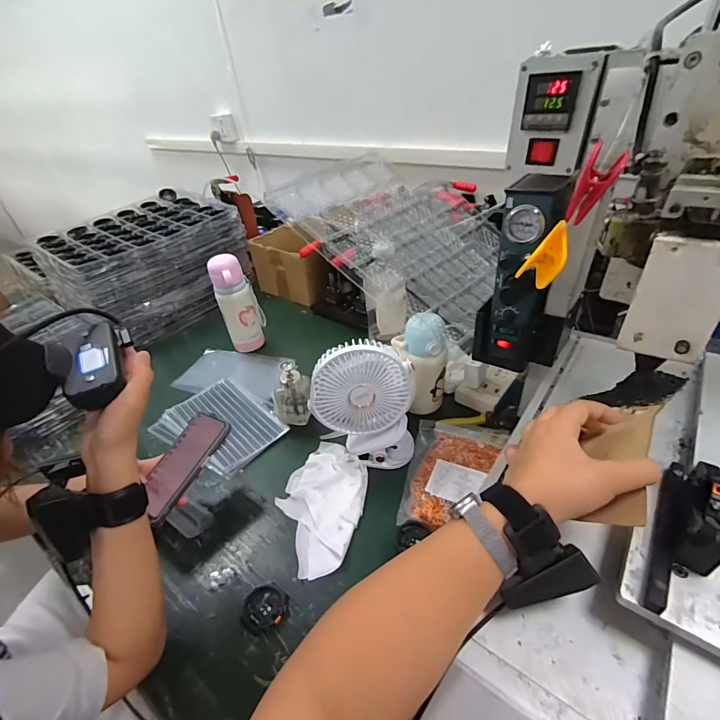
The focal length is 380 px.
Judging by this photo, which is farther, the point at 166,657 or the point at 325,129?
the point at 325,129

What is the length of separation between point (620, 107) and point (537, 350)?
283 mm

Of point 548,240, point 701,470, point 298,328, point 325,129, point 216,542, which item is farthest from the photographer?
point 325,129

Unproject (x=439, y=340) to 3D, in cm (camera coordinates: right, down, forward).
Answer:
(12.4, -2.7, 61.0)

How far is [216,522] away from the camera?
0.544 metres

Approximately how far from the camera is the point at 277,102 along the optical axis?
1321 millimetres

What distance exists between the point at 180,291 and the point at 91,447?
0.755 m

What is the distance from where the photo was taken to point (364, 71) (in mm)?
1126

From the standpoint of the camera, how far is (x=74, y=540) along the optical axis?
331 mm

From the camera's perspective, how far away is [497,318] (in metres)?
0.550

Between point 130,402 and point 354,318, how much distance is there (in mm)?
657

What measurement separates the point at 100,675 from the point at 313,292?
843 mm

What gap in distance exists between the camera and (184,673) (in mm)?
387

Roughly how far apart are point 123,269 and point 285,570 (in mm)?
750

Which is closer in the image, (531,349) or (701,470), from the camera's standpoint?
(701,470)

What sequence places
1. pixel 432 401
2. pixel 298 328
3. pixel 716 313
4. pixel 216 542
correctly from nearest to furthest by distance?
pixel 716 313 < pixel 216 542 < pixel 432 401 < pixel 298 328

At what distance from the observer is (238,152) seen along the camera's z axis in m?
1.492

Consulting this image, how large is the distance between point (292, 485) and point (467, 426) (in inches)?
12.06

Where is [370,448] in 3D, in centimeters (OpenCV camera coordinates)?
(1.6, 14.7, 61.6)

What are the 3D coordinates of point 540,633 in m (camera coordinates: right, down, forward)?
(0.141, 0.215, 0.287)

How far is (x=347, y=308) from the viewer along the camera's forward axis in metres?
0.978

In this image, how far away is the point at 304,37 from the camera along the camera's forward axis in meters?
1.144
